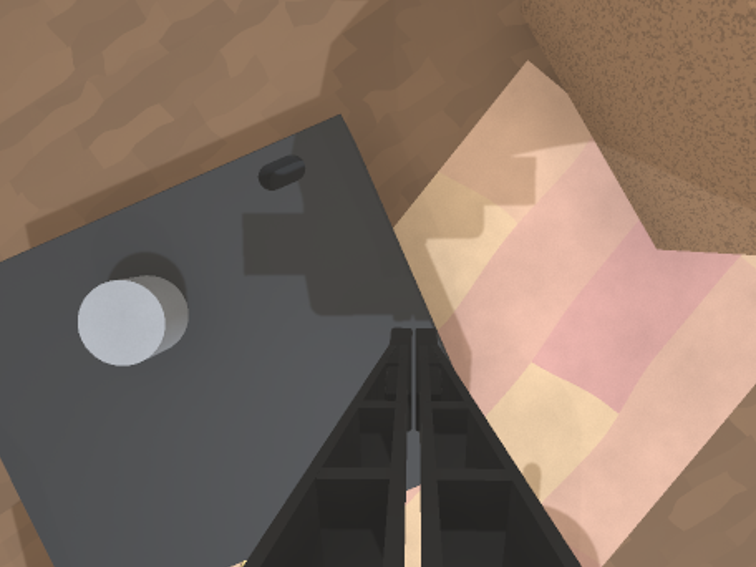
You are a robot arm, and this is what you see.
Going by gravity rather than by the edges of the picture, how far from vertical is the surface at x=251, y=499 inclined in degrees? 90°
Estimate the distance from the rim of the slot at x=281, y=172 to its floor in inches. 0.6 inches
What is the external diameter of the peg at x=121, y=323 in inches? 1.2 inches
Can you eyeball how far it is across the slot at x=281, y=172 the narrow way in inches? 0.4 inches
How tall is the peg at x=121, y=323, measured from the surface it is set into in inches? 0.6 inches
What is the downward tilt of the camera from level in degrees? 82°
